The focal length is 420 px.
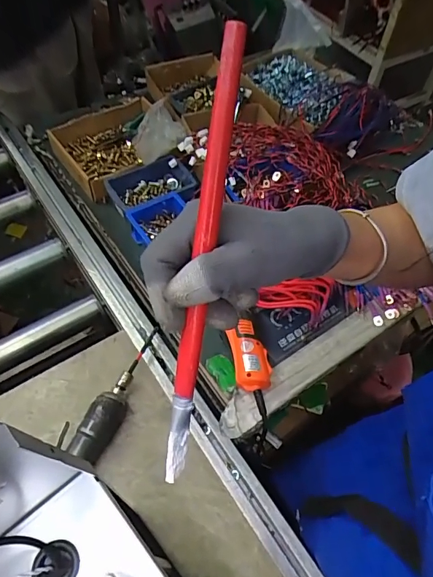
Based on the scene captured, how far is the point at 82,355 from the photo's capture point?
623mm

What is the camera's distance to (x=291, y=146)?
745 mm

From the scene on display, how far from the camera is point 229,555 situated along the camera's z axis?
19.48 inches

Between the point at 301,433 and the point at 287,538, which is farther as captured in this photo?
the point at 301,433

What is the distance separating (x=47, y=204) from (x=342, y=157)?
0.581 metres

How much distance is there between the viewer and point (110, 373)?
2.019 ft

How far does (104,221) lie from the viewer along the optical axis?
749mm

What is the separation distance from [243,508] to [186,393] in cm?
32.9

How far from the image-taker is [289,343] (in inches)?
24.76

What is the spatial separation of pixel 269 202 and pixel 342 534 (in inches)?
18.58

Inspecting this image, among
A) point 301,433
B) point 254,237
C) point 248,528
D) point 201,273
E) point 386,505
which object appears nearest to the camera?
point 201,273

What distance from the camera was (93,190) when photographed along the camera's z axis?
77.2 centimetres

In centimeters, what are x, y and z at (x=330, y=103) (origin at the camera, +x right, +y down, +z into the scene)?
(23.9, -38.6, 88.0)

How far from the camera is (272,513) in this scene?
52.8cm

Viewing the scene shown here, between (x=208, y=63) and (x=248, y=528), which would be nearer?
(x=248, y=528)

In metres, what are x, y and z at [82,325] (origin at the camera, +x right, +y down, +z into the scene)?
(-0.221, 0.060, 0.691)

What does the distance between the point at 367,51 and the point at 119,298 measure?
5.619 feet

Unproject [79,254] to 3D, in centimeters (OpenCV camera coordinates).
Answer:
(-24.5, -6.0, 75.0)

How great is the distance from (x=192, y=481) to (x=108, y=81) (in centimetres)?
226.6

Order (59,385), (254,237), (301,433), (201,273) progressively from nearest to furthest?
(201,273), (254,237), (59,385), (301,433)

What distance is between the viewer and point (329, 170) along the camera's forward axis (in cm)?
73.0

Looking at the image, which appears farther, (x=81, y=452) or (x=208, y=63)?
(x=208, y=63)

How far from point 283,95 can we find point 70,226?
1.777 feet
